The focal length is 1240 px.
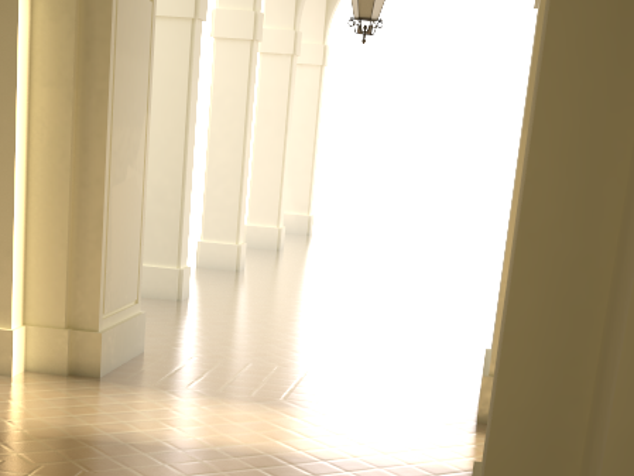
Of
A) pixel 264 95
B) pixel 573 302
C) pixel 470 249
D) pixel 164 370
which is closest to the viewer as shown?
pixel 573 302

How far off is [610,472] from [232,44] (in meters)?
15.6

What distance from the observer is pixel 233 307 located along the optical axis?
653 inches

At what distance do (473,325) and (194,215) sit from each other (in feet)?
49.7

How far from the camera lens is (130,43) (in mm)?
11873

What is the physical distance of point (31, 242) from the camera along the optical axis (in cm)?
1144

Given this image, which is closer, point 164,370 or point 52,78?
point 52,78

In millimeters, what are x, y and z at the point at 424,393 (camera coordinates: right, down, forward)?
(1049, 1499, 12089)

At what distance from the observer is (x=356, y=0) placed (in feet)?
47.0

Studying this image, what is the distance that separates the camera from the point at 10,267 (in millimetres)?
11169

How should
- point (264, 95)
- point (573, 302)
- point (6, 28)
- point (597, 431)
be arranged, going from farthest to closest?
point (264, 95) → point (6, 28) → point (573, 302) → point (597, 431)

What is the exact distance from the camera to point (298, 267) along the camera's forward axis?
21.7 meters

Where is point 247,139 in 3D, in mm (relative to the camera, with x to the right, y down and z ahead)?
(-1120, -1535, 20459)

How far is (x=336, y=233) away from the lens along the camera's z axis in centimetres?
2901

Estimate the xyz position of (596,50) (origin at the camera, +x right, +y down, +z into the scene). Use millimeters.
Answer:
(1324, -863, 6333)

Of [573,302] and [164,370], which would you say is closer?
[573,302]

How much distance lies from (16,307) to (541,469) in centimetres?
623

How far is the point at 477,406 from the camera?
1172cm

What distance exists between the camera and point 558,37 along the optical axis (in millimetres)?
6354

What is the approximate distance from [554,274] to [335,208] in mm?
31108

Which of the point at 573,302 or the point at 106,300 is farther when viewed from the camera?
the point at 106,300

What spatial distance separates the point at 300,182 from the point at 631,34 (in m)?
21.8

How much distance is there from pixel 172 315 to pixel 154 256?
1.51 meters
